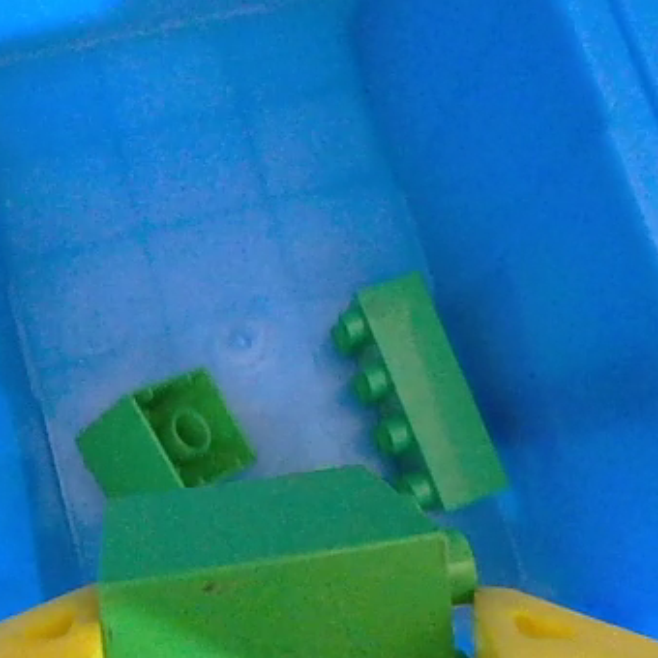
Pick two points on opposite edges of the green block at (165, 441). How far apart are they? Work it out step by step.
True size ≈ 4.0 cm
Endpoints: (95, 477), (226, 411)
Size in the image = √((226 - 95)² + (477 - 411)²) = 147 px
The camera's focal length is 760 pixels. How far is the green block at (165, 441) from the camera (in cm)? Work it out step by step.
Depth = focal length · true size / size in the image = 760 · 4.0 / 147 = 20.7 cm
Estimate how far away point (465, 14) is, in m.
0.18
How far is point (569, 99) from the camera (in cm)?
14.7
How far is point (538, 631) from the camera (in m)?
0.08
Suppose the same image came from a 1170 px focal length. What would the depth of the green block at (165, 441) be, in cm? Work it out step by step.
Depth = focal length · true size / size in the image = 1170 · 4.0 / 147 = 31.8 cm
